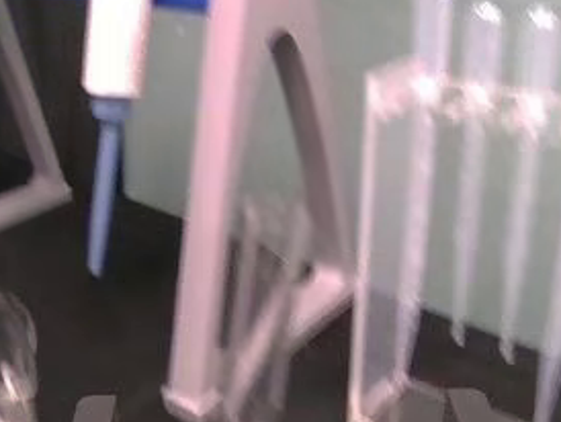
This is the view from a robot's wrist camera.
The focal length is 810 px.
Let me know the depth of the spot at pixel (387,214). Answer in millimeters.
Answer:
380
does the spot at pixel (312,351) sit further than 1000 millimeters away from the lens
Answer:
no
Please determine whether the spot at pixel (5,330) is closer to the camera than the spot at pixel (496,363).
Answer:
yes
closest to cam between the spot at pixel (377,89) and the spot at pixel (455,9)?
Answer:
spot at pixel (377,89)
